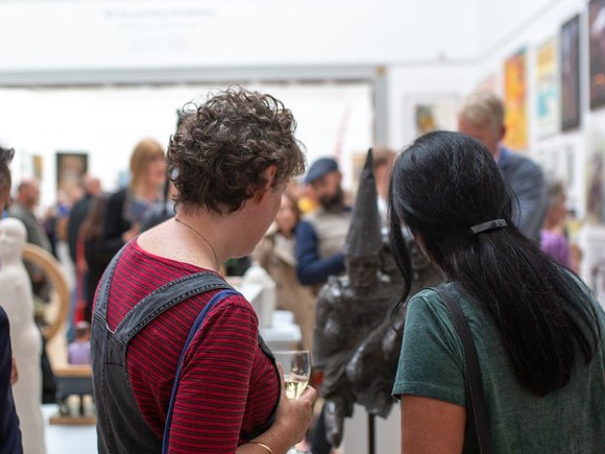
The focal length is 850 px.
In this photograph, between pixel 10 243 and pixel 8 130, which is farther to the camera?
pixel 8 130

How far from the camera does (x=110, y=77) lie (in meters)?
13.5

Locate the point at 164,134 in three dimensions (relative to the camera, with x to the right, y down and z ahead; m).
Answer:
(-2.17, -1.46, 13.30)

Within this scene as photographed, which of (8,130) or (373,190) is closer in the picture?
(373,190)

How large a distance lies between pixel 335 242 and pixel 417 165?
3.61 meters

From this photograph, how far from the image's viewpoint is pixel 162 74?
13.5 metres

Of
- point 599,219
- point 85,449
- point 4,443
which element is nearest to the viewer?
point 4,443

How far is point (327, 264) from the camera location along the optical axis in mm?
4893

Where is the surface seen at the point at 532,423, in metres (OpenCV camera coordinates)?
(0.43, 0.36, 1.61)

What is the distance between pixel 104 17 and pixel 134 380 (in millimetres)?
12969

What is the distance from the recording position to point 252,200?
160cm

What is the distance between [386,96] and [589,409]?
39.9 feet

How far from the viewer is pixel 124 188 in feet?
19.4

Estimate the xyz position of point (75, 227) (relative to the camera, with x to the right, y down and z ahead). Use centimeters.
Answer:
(-232, 0, 863)

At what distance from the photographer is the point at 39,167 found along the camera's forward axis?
13.0m

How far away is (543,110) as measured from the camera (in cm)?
977

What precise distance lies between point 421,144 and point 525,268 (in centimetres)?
31

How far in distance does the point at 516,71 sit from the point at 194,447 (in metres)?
10.2

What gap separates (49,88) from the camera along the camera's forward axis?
13.7 metres

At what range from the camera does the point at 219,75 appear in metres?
13.7

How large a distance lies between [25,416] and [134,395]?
172 centimetres

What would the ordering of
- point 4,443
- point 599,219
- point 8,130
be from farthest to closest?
point 8,130, point 599,219, point 4,443

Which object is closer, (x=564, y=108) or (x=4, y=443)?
(x=4, y=443)
